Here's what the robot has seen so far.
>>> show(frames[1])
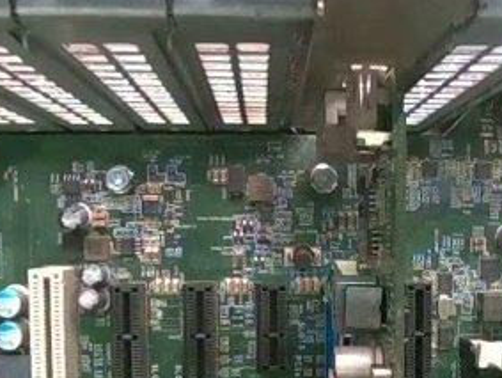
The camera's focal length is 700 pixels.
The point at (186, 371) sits 19.8 centimetres from the camera.
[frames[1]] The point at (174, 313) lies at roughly 20.0 centimetres from the camera.
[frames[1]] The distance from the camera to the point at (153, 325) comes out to 20.0 centimetres.
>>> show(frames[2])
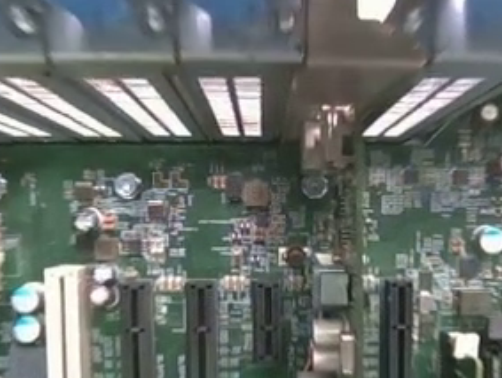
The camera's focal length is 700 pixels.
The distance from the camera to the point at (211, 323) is 21.7 centimetres.
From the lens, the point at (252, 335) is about 21.6 centimetres away.
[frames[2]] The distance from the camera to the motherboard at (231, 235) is 22.0 centimetres.
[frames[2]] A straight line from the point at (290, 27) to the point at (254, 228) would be 11.2 centimetres long.
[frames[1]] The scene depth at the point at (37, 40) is 10.8 centimetres.
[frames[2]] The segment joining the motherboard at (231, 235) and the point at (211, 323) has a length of 2.8 centimetres.
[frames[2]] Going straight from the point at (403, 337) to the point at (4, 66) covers 14.3 centimetres.
